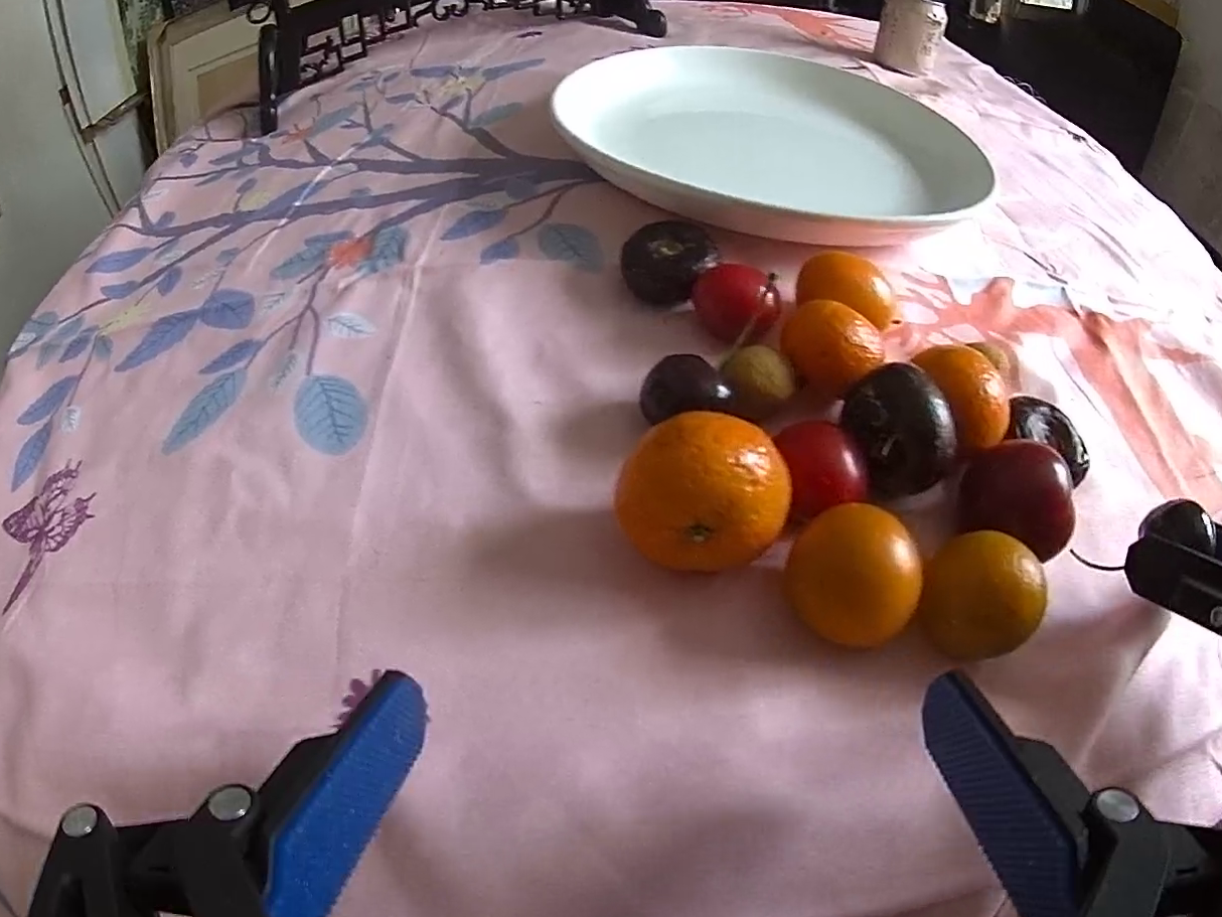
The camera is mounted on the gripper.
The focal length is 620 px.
**Question:** To pick up the orange near (702, 492), how wide is it across?
1: 10 centimetres
2: 4 centimetres
**Answer:** 2

**Question:** In this picture, how far from the camera is the dark wrinkled fruit near (898, 415)?
1: 25 centimetres
2: 17 centimetres
3: 11 centimetres
**Answer:** 2

**Question:** Camera-to-white plate range?
1: 32 centimetres
2: 20 centimetres
**Answer:** 1

